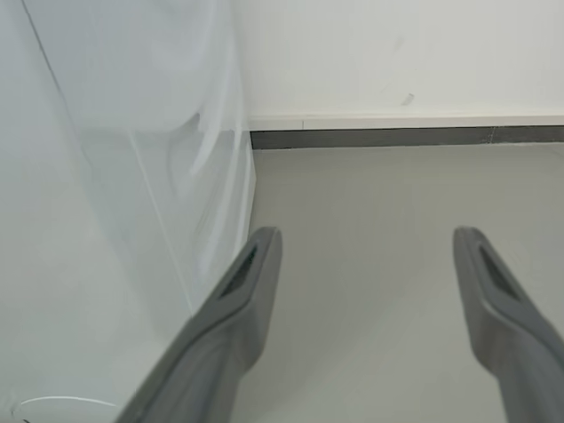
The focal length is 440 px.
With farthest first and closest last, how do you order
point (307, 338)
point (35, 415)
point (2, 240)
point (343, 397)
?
point (307, 338) > point (343, 397) > point (35, 415) > point (2, 240)

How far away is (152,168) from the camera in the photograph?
1.098ft

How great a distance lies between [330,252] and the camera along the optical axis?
2.323 ft

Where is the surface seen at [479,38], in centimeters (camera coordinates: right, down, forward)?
(36.6, -32.6, 77.2)

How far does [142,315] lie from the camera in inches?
12.99

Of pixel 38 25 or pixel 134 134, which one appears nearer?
pixel 38 25

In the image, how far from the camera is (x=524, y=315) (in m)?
0.076

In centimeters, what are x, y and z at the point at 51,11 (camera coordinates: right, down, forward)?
(-10.2, -9.0, 21.5)

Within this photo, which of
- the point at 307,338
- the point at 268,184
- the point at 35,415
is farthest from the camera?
the point at 268,184

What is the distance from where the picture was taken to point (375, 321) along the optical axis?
599 mm

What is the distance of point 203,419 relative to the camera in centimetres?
7.0

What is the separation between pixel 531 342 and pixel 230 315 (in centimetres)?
5.6

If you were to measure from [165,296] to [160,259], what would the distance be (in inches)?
1.14

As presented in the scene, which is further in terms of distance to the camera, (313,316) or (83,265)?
(313,316)

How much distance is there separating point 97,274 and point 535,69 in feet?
2.795

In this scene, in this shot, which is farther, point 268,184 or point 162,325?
point 268,184

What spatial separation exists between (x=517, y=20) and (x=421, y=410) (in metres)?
0.693

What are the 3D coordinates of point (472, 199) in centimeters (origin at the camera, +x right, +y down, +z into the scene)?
(35.3, -2.3, 77.0)

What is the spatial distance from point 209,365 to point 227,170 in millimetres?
552

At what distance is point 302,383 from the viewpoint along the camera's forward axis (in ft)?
1.780

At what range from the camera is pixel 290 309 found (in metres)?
0.633

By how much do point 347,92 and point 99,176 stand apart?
692 millimetres

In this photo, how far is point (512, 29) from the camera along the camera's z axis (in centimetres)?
75.5
